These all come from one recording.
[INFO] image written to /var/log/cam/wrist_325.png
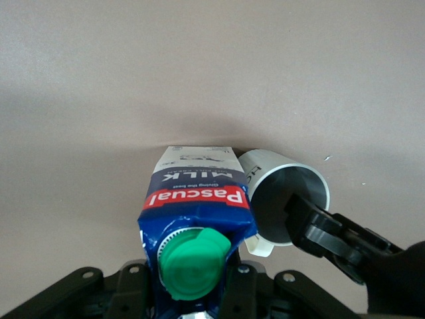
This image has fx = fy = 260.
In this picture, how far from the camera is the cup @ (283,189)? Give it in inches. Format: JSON {"estimate_in": 11}
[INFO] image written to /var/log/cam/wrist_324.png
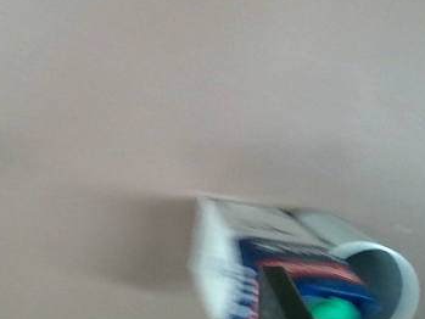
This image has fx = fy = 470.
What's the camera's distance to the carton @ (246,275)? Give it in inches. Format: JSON {"estimate_in": 12}
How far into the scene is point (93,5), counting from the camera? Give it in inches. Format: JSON {"estimate_in": 15}
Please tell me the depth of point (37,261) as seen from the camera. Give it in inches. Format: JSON {"estimate_in": 16}
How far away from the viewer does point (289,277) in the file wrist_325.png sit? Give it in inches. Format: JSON {"estimate_in": 4}
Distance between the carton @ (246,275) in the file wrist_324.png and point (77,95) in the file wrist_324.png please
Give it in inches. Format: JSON {"estimate_in": 8}
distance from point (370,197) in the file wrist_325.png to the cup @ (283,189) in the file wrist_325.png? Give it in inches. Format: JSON {"estimate_in": 6}
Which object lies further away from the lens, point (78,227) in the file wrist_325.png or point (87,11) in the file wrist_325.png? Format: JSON {"estimate": "point (78,227) in the file wrist_325.png"}
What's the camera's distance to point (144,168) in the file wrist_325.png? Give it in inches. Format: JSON {"estimate_in": 12}
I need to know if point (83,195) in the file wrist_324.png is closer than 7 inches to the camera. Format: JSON {"estimate": false}
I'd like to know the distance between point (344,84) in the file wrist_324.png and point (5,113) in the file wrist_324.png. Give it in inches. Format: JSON {"estimate_in": 12}
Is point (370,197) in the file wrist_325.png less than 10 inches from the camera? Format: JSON {"estimate": false}
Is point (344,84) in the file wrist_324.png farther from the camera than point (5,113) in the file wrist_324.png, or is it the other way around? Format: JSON {"estimate": "point (344,84) in the file wrist_324.png"}
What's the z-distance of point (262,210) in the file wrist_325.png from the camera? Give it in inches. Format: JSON {"estimate_in": 11}
